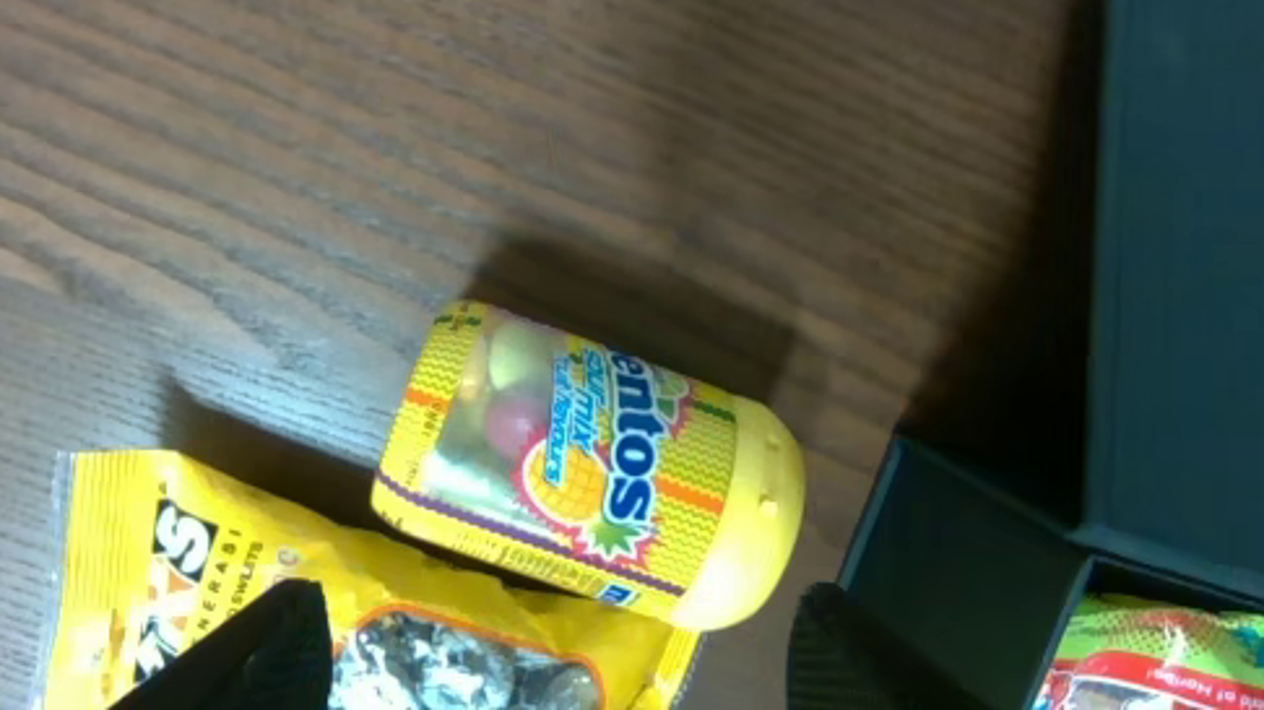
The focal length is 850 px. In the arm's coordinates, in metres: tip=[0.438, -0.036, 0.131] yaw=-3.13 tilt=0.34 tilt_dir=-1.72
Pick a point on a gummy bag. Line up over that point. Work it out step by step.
Gummy bag: pixel (508, 687)
Going straight down, the gripper lands at: (526, 438)
Offset right in the image ≈ -0.004 m
Offset up in the image ≈ -0.071 m
Image right, in the arm's axes = (cos(yaw), sin(yaw)) = (cos(-3.13), sin(-3.13)) = (-1.000, -0.012)
Image up, in the arm's axes = (-sin(yaw), cos(yaw)) = (0.012, -1.000)
Move = offset right × image right + offset up × image up = -0.004 × (-1.000, -0.012) + (-0.071) × (0.012, -1.000) = (0.003, 0.071) m
Target = tip + move = (0.438, -0.036) + (0.003, 0.071) = (0.441, 0.035) m
Distance to move = √(0.003² + 0.071²) = 0.071 m
Lined up before the move (within 0.02 m)? 0.071 ≥ 0.02, so no
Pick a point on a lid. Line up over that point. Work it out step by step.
Lid: pixel (1231, 492)
Going straight down, the gripper lands at: (526, 438)
Offset right in the image ≈ 0.138 m
Offset up in the image ≈ -0.006 m
Image right, in the arm's axes = (cos(yaw), sin(yaw)) = (cos(-3.13), sin(-3.13)) = (-1.000, -0.012)
Image up, in the arm's axes = (-sin(yaw), cos(yaw)) = (0.012, -1.000)
Move = offset right × image right + offset up × image up = 0.138 × (-1.000, -0.012) + (-0.006) × (0.012, -1.000) = (-0.138, 0.004) m
Target = tip + move = (0.438, -0.036) + (-0.138, 0.004) = (0.300, -0.032) m
Distance to move = √((-0.138)² + 0.004²) = 0.138 m
Lined up before the move (within 0.02 m)? 0.138 ≥ 0.02, so no
